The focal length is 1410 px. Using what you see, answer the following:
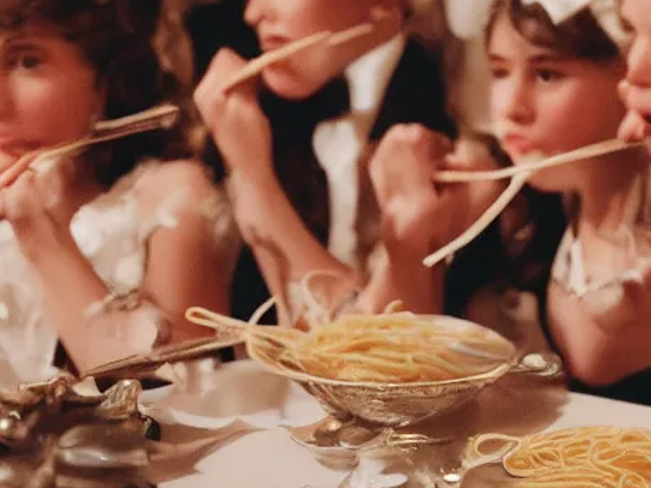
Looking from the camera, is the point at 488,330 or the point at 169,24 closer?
the point at 488,330

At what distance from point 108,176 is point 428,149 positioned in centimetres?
61

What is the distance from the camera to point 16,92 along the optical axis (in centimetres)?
263

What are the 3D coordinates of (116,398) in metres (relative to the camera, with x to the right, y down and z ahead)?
(-0.29, 0.21, 1.97)

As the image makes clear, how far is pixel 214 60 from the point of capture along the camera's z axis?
261cm

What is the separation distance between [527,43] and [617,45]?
0.55 feet

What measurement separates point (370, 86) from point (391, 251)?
296 mm

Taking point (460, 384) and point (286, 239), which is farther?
point (286, 239)

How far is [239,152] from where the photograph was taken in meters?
2.62

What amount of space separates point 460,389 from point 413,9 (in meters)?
0.78

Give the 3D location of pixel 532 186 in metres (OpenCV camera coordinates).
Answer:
(0.36, -0.10, 2.43)

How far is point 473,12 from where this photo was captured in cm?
241

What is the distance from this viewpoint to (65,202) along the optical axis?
2.67 metres

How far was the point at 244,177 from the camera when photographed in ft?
8.58

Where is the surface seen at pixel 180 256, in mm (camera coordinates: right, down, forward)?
(-269, 23, 2632)

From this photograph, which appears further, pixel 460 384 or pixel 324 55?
pixel 324 55

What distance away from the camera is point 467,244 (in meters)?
2.49

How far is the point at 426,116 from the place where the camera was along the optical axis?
98.5 inches

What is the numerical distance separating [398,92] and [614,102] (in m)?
0.41

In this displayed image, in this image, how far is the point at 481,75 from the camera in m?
2.43

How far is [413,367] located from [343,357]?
11cm
